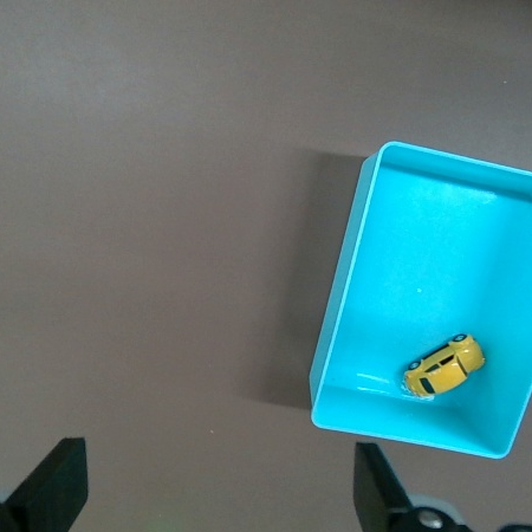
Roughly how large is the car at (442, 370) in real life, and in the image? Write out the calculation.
Actual size: about 10.4 cm
Edge pixels: (409, 390), (480, 348)
Size in pixels = sqrt((480 - 409)^2 + (390 - 348)^2) = 82 px
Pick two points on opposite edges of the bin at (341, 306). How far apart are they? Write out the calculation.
Actual size: about 32.0 cm
Edge pixels: (416, 443), (486, 162)
Size in pixels = sqrt((486 - 416)^2 + (443 - 162)^2) = 290 px
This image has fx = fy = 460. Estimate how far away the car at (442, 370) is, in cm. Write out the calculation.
Distance from the camera = focal length * actual size / size in pixels = 460 * 10.4 / 82 = 58.3 cm
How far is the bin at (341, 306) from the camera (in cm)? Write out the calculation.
Distance from the camera = focal length * actual size / size in pixels = 460 * 32.0 / 290 = 50.8 cm
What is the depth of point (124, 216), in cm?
56.7
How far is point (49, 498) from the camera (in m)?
0.121
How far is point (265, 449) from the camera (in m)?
0.638
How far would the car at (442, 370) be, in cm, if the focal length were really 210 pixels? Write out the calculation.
Distance from the camera = focal length * actual size / size in pixels = 210 * 10.4 / 82 = 26.6 cm
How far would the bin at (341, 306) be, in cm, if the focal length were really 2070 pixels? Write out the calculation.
Distance from the camera = focal length * actual size / size in pixels = 2070 * 32.0 / 290 = 228.4 cm
